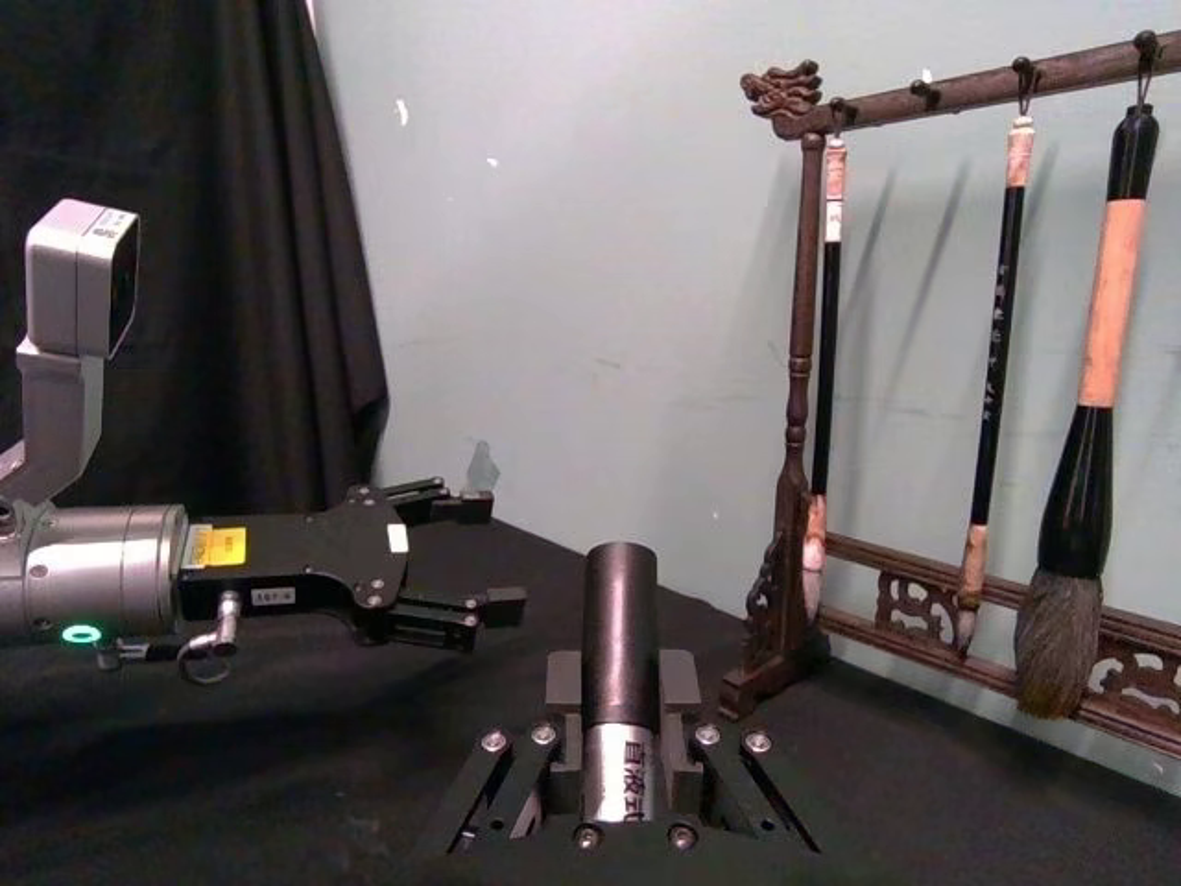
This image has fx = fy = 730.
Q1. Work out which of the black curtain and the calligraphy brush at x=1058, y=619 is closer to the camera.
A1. the calligraphy brush

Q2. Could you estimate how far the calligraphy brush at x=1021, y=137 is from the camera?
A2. 30.3 centimeters

